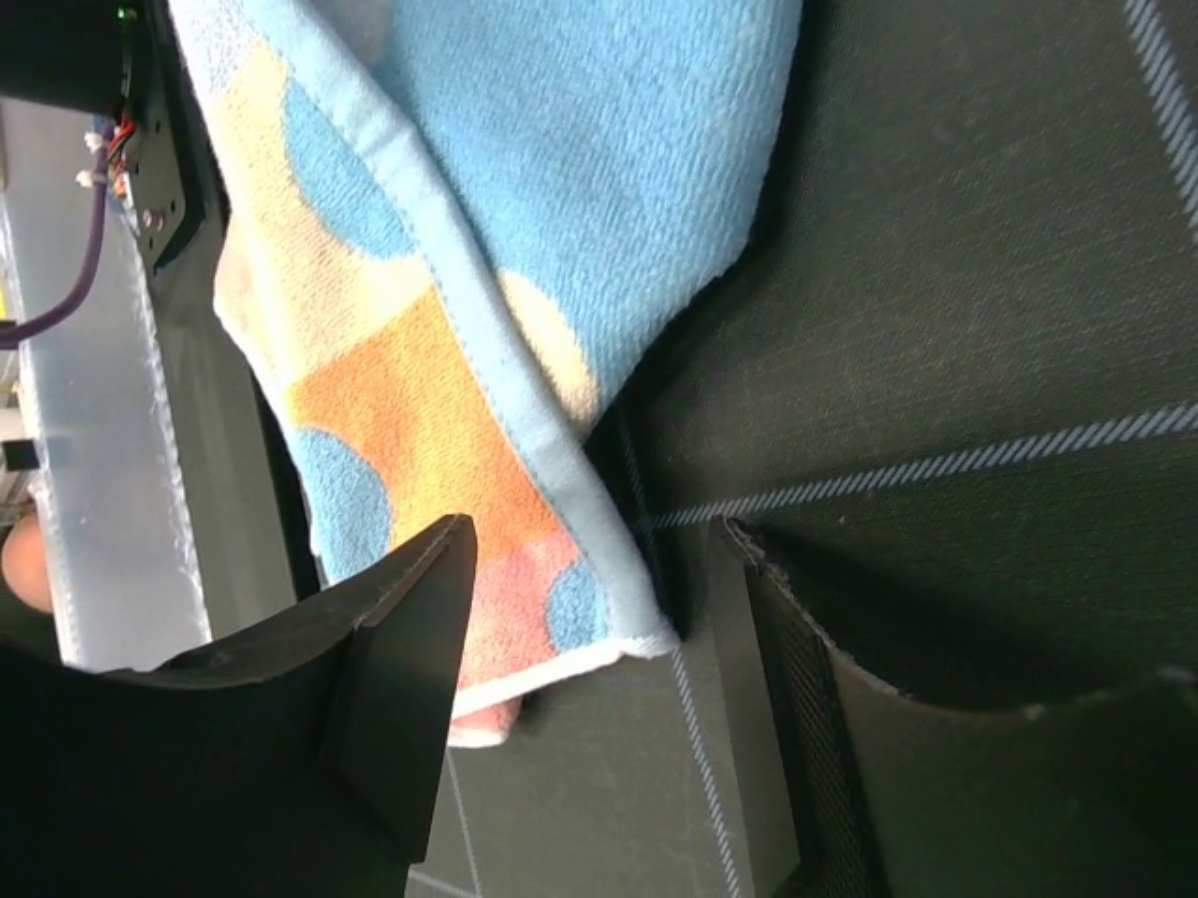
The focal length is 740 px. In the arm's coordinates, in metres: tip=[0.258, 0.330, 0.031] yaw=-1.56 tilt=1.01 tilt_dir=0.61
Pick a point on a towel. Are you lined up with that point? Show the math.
Towel: pixel (483, 191)
Going straight down, the gripper lands at: (632, 526)
Error right in the image: about -0.019 m
Error up in the image: about 0.070 m
Image right, in the arm's axes = (cos(yaw), sin(yaw)) = (cos(-1.56), sin(-1.56)) = (0.011, -1.000)
Image up, in the arm's axes = (-sin(yaw), cos(yaw)) = (1.000, 0.011)
Move = error right * image right + error up * image up = -0.019 * (0.011, -1.000) + 0.070 * (1.000, 0.011) = (0.070, 0.020) m
New position = tip + move = (0.258, 0.330) + (0.070, 0.020) = (0.328, 0.350) m
Distance to move = sqrt(0.070^2 + 0.020^2) = 0.073 m
Lined up (within 0.02 m)? 0.073 >= 0.02, so no
